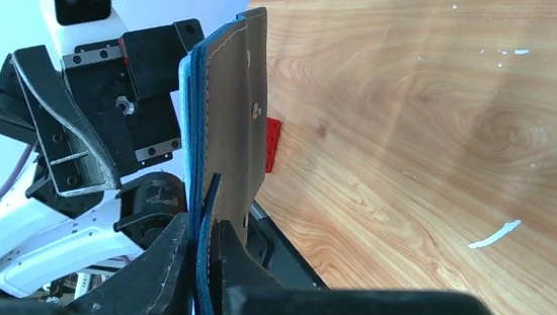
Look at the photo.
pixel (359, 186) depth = 37.1 cm
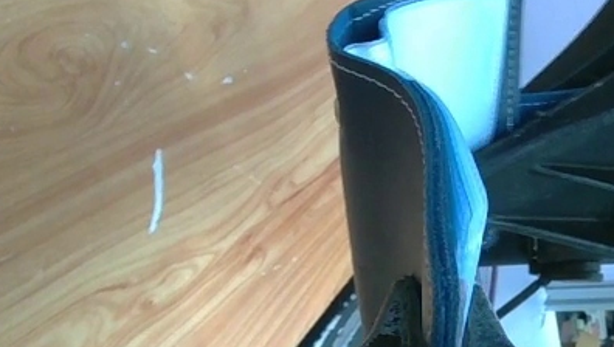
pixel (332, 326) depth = 38.7 cm
